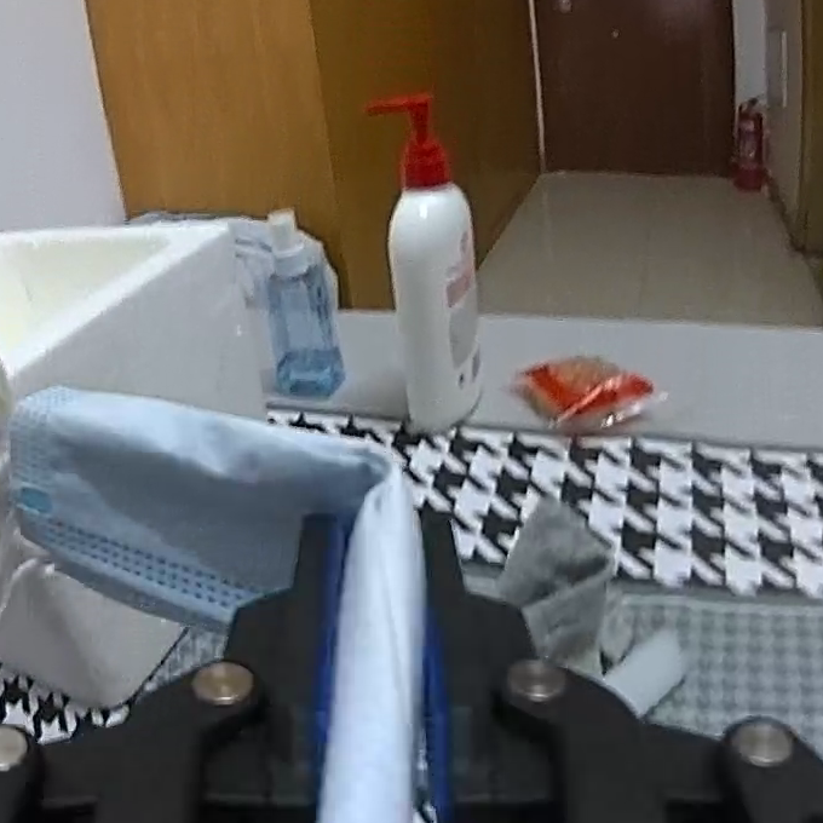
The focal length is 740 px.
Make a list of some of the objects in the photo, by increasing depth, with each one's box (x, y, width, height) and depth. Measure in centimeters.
1. gray cloth: [491, 499, 125, 165], 26.7 cm
2. white pump bottle: [368, 94, 114, 339], 41.1 cm
3. red snack packet: [514, 356, 148, 74], 43.8 cm
4. clear blue bottle: [266, 211, 79, 188], 49.9 cm
5. red fire extinguisher: [732, 99, 35, 93], 326.0 cm

